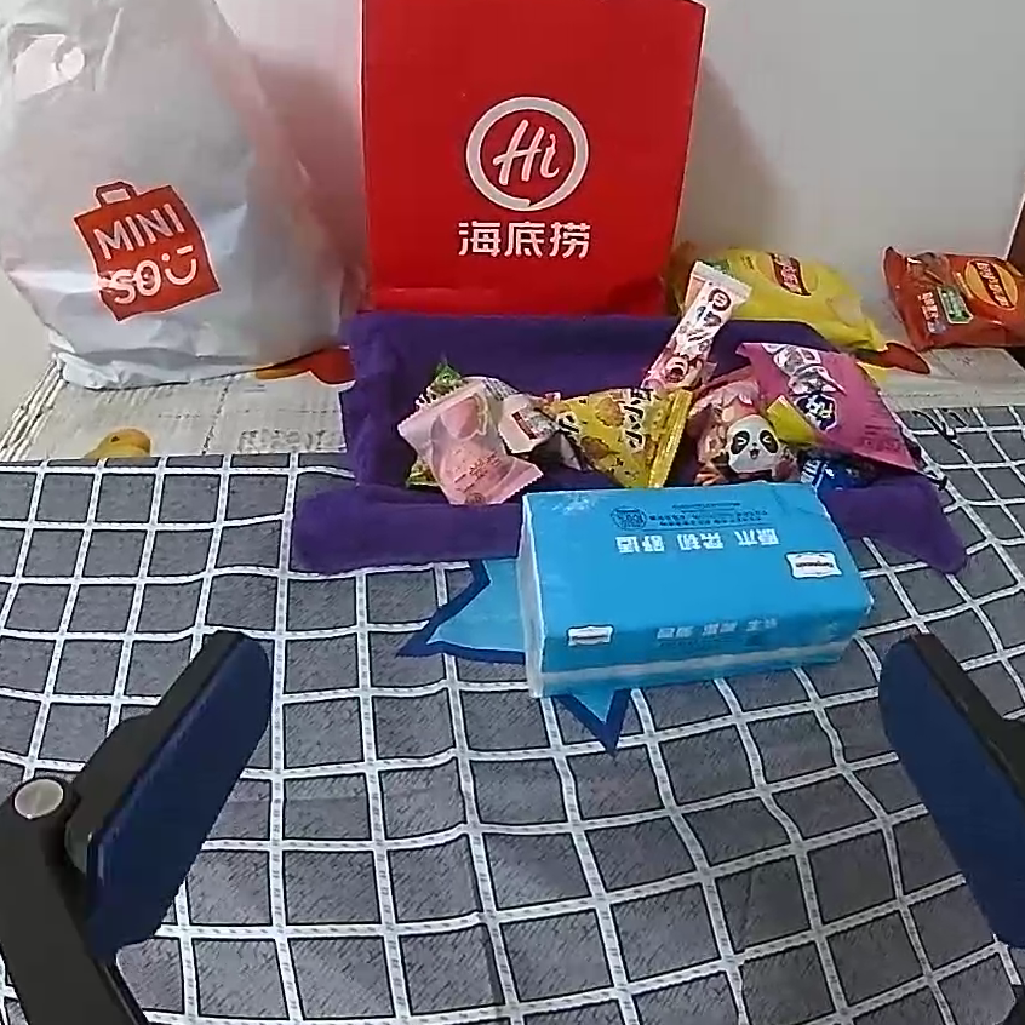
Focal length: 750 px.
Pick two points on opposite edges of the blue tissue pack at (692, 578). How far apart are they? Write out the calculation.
True size ~ 9.2 cm
Opposite edges: (684, 488), (702, 678)
Size in pixels = sqrt((702 - 684)**2 + (678 - 488)**2) = 191 px
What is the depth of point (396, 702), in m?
0.316
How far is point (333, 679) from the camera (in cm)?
32.0
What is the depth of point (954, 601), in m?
0.392
